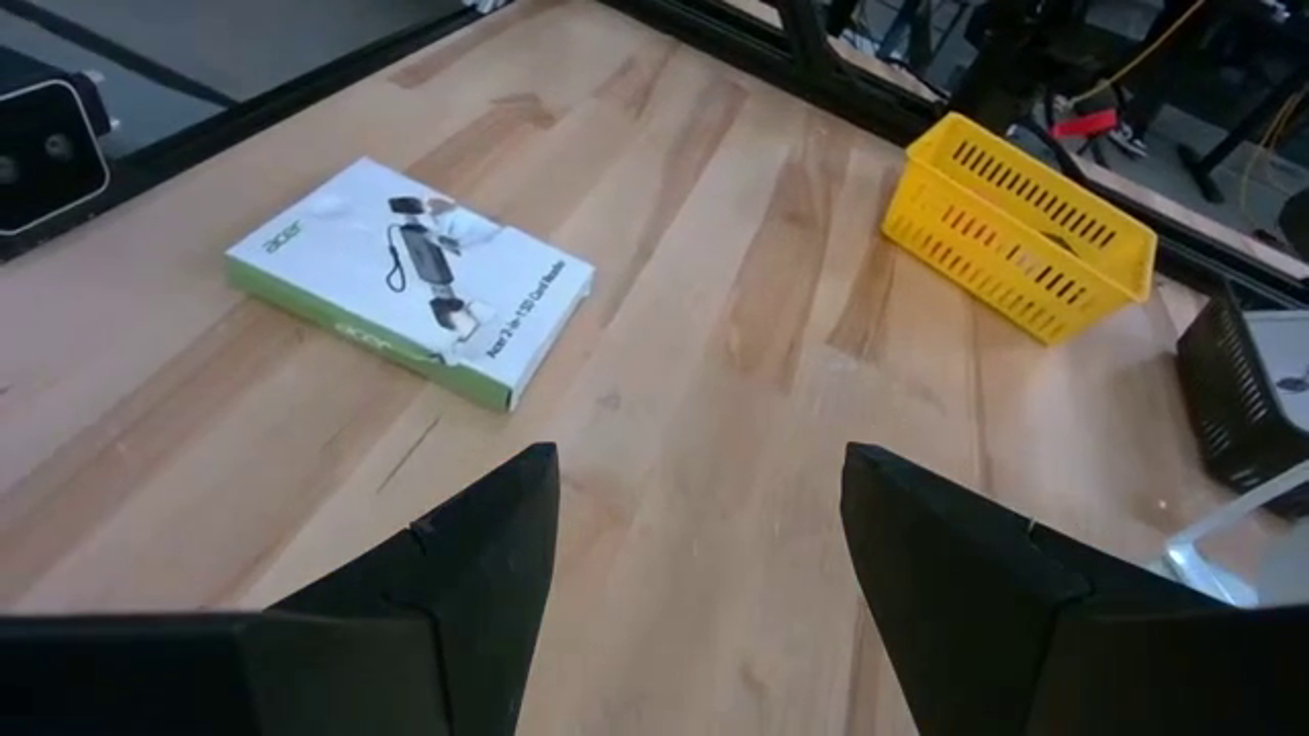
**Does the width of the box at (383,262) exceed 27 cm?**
no

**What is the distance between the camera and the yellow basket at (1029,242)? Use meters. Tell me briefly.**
The estimated depth of the yellow basket at (1029,242) from the camera is 0.368 m.

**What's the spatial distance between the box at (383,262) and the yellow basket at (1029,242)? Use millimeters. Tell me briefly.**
From the box at (383,262) to the yellow basket at (1029,242) it is 335 mm.

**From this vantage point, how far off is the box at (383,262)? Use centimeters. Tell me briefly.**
The box at (383,262) is at a depth of 25.2 cm.

